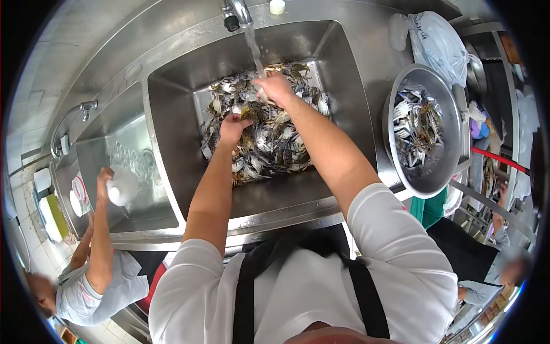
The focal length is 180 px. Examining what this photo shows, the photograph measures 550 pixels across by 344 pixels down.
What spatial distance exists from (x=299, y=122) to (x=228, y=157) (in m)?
0.215

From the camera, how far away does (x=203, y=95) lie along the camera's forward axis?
728 millimetres

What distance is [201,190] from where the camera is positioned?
379 mm

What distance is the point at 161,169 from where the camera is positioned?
454mm

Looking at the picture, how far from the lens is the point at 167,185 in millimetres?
468

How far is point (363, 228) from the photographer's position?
0.213m

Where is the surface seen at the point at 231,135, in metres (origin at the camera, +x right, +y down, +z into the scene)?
(-0.127, -0.107, 0.493)

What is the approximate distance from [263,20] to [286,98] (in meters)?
0.255

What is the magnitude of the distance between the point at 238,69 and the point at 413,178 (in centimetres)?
79.2

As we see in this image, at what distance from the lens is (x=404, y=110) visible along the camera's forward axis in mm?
378

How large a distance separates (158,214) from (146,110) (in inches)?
18.40

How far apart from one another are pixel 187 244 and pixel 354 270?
0.261 m

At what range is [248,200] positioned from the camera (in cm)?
78.5

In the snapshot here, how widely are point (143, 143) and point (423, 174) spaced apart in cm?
119.5

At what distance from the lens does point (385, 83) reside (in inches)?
15.42

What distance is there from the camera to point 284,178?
76.7cm

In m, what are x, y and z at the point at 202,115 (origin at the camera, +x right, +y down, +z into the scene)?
(-0.339, -0.266, 0.747)

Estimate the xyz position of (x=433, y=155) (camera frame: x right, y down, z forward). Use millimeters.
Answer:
(530, -58, 409)
